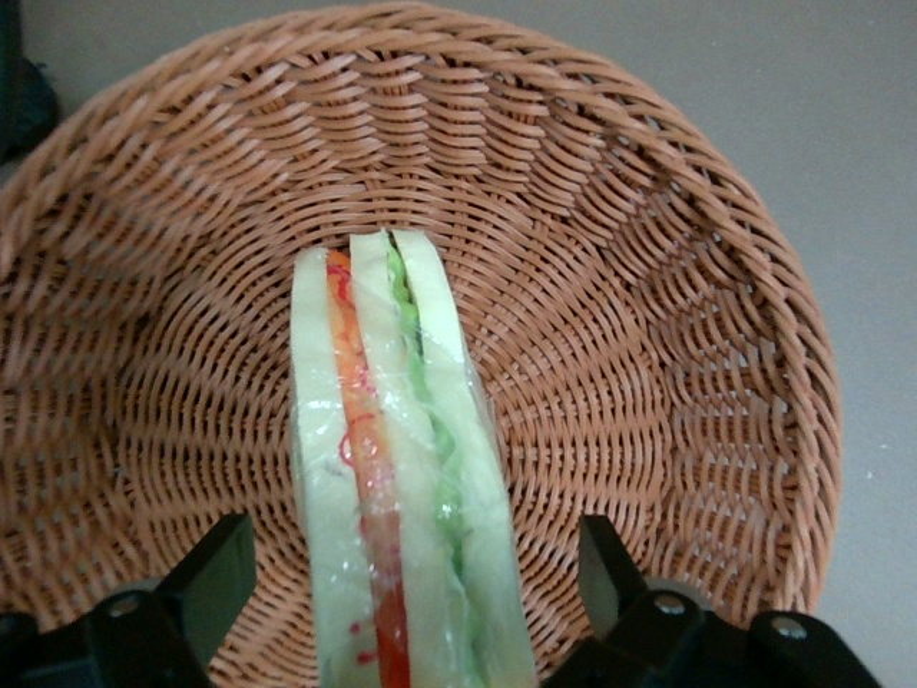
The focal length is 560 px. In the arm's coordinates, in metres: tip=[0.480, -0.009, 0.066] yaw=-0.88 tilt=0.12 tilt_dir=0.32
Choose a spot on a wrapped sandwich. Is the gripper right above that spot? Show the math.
Wrapped sandwich: at (396, 489)
Where the gripper would land: (421, 529)
Offset right in the picture ≈ -0.006 m
Offset up in the picture ≈ 0.021 m
Picture right, in the arm's axes = (cos(yaw), sin(yaw)) = (cos(-0.88), sin(-0.88)) = (0.637, -0.771)
Picture up, in the arm's axes = (-sin(yaw), cos(yaw)) = (0.771, 0.637)
Move = offset right · picture right + offset up · picture up = -0.006 · (0.637, -0.771) + 0.021 · (0.771, 0.637) = (0.012, 0.018) m
New position = tip + move = (0.480, -0.009) + (0.012, 0.018) = (0.492, 0.009) m
Distance to move = √(0.012² + 0.018²) = 0.022 m
Lined up (within 0.02 m)? 0.022 ≥ 0.02, so no
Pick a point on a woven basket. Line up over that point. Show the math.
Woven basket: at (674, 328)
Where the gripper would land: (421, 529)
Offset right in the picture ≈ 0.093 m
Offset up in the picture ≈ 0.058 m
Picture right, in the arm's axes = (cos(yaw), sin(yaw)) = (cos(-0.88), sin(-0.88)) = (0.637, -0.771)
Picture up, in the arm's axes = (-sin(yaw), cos(yaw)) = (0.771, 0.637)
Move = offset right · picture right + offset up · picture up = 0.093 · (0.637, -0.771) + 0.058 · (0.771, 0.637) = (0.104, -0.035) m
New position = tip + move = (0.480, -0.009) + (0.104, -0.035) = (0.584, -0.044) m
Distance to move = √(0.104² + (-0.035)²) = 0.110 m
Lined up already (within 0.02 m)? 0.110 ≥ 0.02, so no
